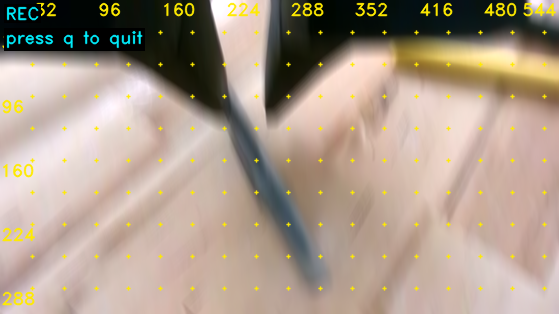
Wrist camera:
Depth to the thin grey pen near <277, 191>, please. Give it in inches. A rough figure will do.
It's about 4 inches away.

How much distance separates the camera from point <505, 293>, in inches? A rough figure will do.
The camera is 4 inches from point <505, 293>.

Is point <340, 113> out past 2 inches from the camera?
Yes.

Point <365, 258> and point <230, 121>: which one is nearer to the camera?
Point <365, 258>, it seems.

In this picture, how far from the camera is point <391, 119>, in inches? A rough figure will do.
5 inches or so.

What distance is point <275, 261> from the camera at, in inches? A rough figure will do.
Its depth is about 4 inches.

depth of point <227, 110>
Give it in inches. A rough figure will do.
Looks like 4 inches.

